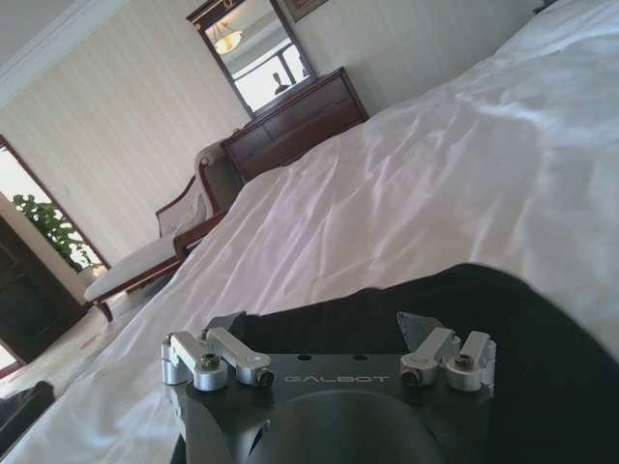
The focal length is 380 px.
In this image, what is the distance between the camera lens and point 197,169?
2967mm

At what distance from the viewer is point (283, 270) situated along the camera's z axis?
626 millimetres

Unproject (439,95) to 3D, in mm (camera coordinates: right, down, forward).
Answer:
(460, -480, 1291)

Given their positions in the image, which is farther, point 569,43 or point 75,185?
point 75,185

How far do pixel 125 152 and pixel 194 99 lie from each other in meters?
0.91

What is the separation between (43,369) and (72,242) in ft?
6.94

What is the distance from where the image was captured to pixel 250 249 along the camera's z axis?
79.4 cm

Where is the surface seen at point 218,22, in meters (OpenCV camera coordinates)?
(-0.732, -1.791, 3.167)

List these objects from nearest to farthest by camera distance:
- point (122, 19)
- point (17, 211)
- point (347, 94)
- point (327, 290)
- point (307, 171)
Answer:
point (327, 290) < point (307, 171) < point (347, 94) < point (122, 19) < point (17, 211)

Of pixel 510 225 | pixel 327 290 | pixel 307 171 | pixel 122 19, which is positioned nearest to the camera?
pixel 510 225

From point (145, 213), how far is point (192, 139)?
3.170 feet

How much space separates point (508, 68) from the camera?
1057 millimetres

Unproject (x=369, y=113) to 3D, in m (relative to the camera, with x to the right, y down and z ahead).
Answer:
(0.575, -1.080, 3.359)

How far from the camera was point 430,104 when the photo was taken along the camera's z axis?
3.886 ft

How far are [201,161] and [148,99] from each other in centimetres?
111.4

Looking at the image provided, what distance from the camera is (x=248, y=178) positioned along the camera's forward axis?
322.3cm

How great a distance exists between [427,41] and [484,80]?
93.27 inches

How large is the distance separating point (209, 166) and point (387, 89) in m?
1.66

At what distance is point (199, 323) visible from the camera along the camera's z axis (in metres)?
0.62

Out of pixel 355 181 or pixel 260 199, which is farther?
pixel 260 199

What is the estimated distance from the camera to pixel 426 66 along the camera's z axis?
317.1 cm

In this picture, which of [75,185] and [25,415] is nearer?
[25,415]

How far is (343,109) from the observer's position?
2929 mm
